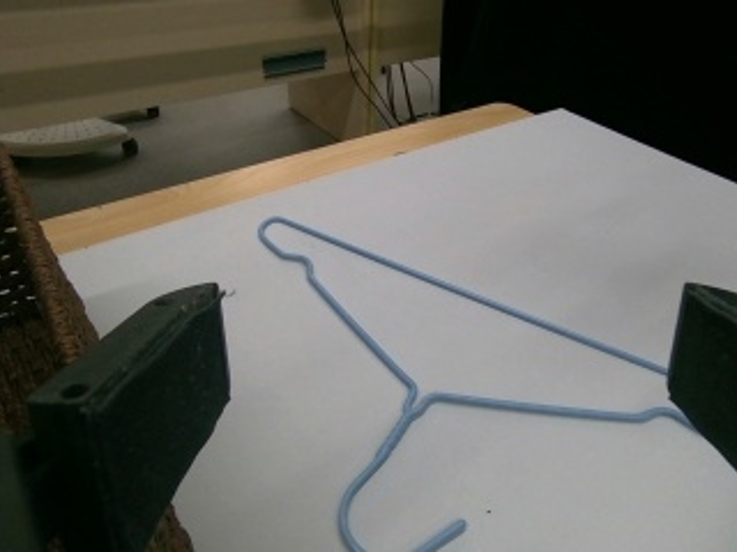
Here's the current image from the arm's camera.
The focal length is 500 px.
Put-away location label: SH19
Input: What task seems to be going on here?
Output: A gripper seems to be about to pick up a hanger.
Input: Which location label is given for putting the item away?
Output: SH19
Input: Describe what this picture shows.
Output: A blue wire hanger lies on a white surface between two dark gripper fingers, with a brown woven basket at the left edge.
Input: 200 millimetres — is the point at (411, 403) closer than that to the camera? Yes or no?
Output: No
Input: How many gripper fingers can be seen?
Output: Two
